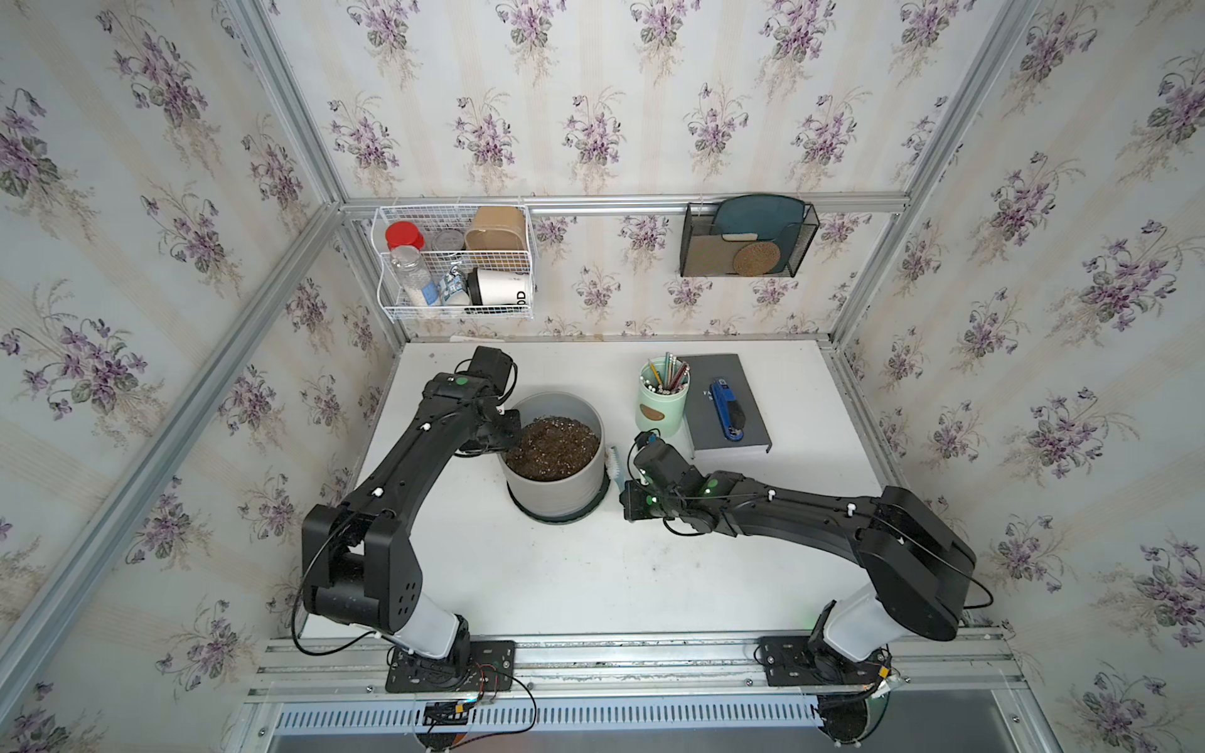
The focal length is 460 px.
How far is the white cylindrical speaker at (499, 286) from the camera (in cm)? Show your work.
Edge pixels: (466, 286), (532, 286)
Actual size ≈ 13.1 cm
Apparent size = 532 - 466 = 66 px
Distance = focal length × actual size / apparent size = 460 × 13.1 / 66 = 91.3 cm
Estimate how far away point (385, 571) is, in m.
0.425
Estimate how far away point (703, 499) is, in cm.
63.7
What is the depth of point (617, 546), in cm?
87.8
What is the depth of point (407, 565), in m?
0.452
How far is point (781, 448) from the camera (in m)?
0.998
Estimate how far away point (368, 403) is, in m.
1.114
